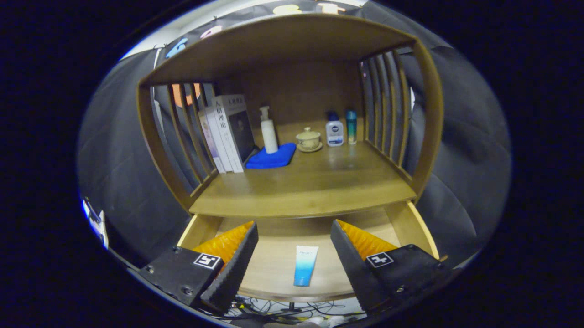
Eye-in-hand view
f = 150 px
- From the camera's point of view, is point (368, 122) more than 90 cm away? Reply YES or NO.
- NO
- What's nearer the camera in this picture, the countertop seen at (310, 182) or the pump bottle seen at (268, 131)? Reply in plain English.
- Should be the countertop.
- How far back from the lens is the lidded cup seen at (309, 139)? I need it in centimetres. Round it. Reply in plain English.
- I'd say 46 cm.
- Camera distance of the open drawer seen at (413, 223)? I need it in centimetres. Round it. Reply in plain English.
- The camera is 20 cm from the open drawer seen at (413, 223).
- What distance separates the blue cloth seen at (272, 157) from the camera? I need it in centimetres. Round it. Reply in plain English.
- Maybe 45 cm.
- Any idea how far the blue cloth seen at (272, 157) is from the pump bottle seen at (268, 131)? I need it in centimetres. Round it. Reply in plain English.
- I get 11 cm.
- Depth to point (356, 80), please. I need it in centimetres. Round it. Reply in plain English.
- Estimated at 40 cm.
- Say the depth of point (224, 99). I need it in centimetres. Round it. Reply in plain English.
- Maybe 34 cm.
